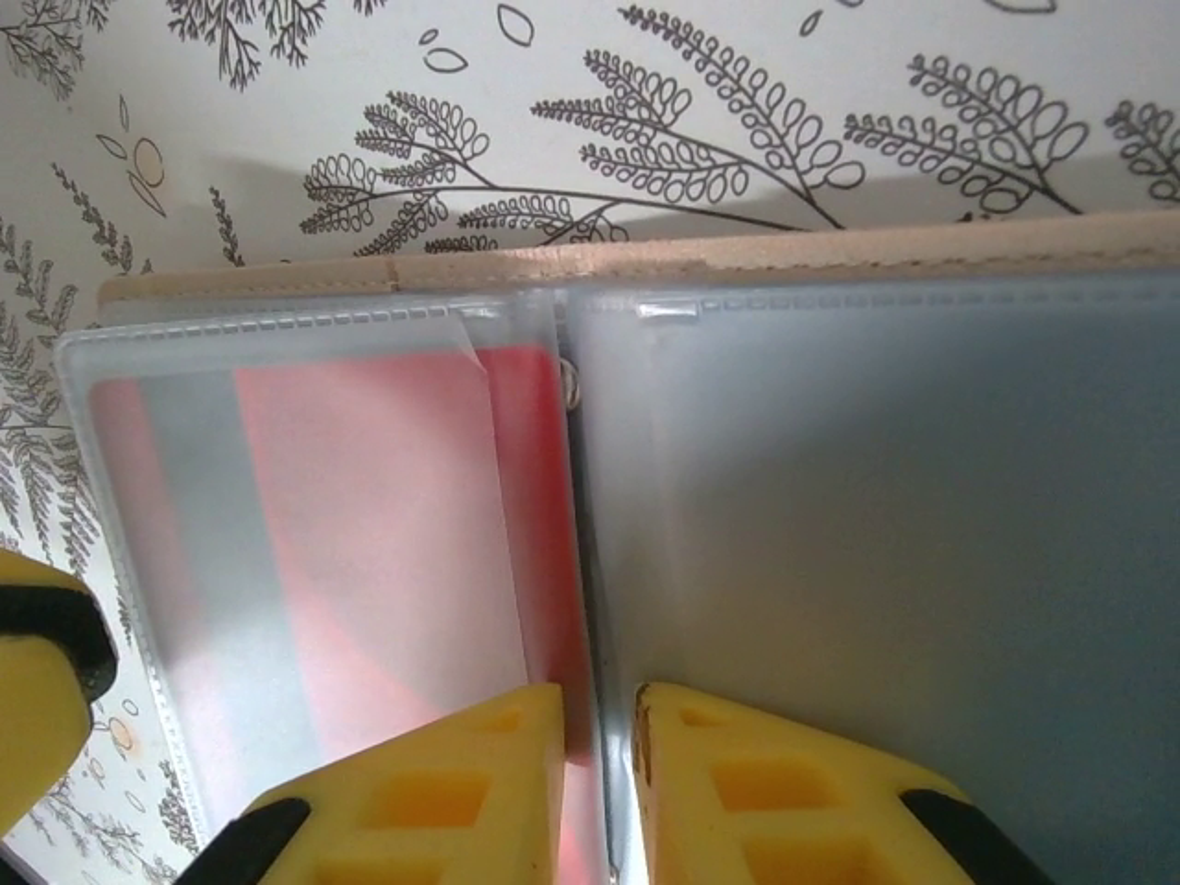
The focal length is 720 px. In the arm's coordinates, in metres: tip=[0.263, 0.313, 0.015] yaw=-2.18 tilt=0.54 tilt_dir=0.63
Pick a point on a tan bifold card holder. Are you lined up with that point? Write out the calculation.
Tan bifold card holder: at (845, 483)
Spot straight below the gripper: (604, 716)
Offset right in the picture ≈ 0.027 m
Offset up in the picture ≈ 0.036 m
Picture right, in the arm's axes = (cos(yaw), sin(yaw)) = (cos(-2.18), sin(-2.18)) = (-0.572, -0.820)
Picture up, in the arm's axes = (-sin(yaw), cos(yaw)) = (0.820, -0.572)
Move = offset right × picture right + offset up × picture up = 0.027 × (-0.572, -0.820) + 0.036 × (0.820, -0.572) = (0.014, -0.043) m
Goal = tip + move = (0.263, 0.313) + (0.014, -0.043) = (0.277, 0.270) m
Length of the move = √(0.014² + (-0.043)²) = 0.045 m
Lined up (within 0.02 m)? 0.045 ≥ 0.02, so no
